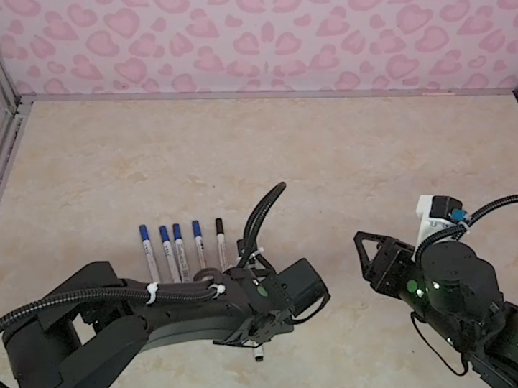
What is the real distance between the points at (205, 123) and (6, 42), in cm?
45.9
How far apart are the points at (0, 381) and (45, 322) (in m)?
0.07
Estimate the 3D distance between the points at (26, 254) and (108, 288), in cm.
54.7
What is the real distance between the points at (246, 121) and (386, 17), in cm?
36.6
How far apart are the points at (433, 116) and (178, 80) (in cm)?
58.2
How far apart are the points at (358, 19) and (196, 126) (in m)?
0.41
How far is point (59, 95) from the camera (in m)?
1.26
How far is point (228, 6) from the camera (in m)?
1.09
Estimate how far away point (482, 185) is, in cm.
108.1
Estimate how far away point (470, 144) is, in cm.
115.0
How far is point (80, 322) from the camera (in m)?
0.52
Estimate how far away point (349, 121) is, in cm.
119.6
